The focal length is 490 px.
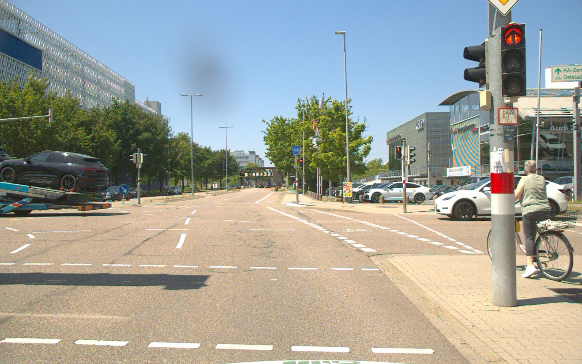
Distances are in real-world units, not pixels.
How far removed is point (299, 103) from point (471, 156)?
2306 cm

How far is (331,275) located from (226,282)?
1753mm

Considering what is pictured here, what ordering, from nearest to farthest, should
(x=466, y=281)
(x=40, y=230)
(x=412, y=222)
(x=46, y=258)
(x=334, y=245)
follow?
(x=466, y=281) < (x=46, y=258) < (x=334, y=245) < (x=40, y=230) < (x=412, y=222)

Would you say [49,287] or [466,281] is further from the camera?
[466,281]

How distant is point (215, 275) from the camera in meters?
7.74

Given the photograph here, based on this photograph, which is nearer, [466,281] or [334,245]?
[466,281]

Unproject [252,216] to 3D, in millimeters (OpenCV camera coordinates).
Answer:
(-1833, 1506, 20888)

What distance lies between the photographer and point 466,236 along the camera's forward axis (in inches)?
519

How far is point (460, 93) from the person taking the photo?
5885 centimetres

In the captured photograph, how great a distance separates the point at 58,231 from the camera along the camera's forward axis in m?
14.5

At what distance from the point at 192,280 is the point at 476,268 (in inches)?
185

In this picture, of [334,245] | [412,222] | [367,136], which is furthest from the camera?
[367,136]

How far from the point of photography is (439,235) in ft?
43.4

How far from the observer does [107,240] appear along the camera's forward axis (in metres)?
12.1

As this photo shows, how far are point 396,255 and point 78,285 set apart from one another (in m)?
5.85

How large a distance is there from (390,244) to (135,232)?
7409mm

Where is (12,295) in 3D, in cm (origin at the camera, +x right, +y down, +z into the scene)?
(-364, 143, 630)

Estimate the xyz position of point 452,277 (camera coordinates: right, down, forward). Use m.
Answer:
(2.44, 1.47, 7.63)

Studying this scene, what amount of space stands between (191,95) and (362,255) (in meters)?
44.0

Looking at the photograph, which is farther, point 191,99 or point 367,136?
point 191,99

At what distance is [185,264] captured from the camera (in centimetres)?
874

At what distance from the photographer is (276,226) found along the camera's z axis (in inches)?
620

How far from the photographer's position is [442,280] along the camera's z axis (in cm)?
738
